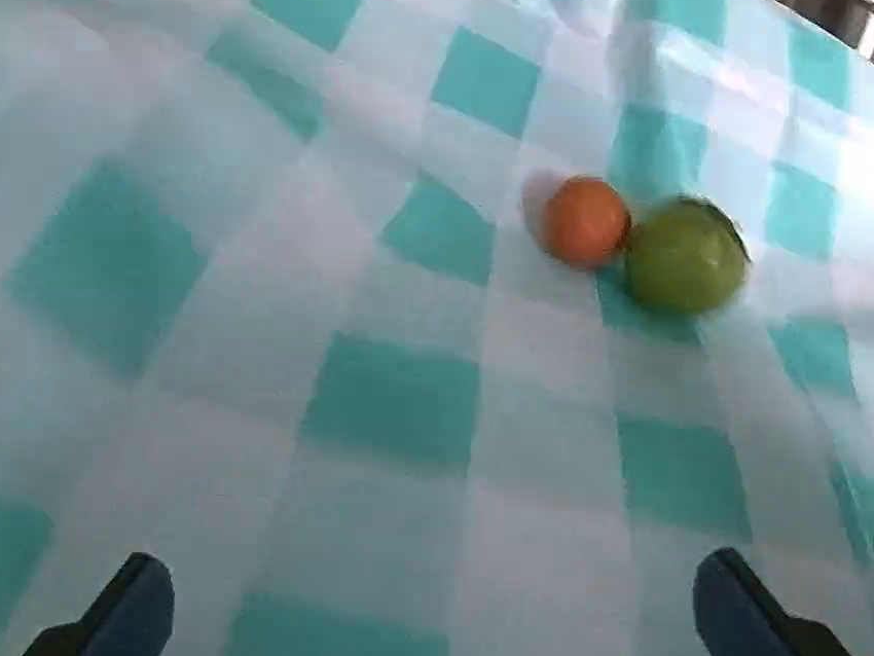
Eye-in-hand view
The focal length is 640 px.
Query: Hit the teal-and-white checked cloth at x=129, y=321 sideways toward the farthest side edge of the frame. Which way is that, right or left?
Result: right
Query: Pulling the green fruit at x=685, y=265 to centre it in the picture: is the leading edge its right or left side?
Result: left
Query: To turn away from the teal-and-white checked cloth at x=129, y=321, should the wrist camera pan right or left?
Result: right
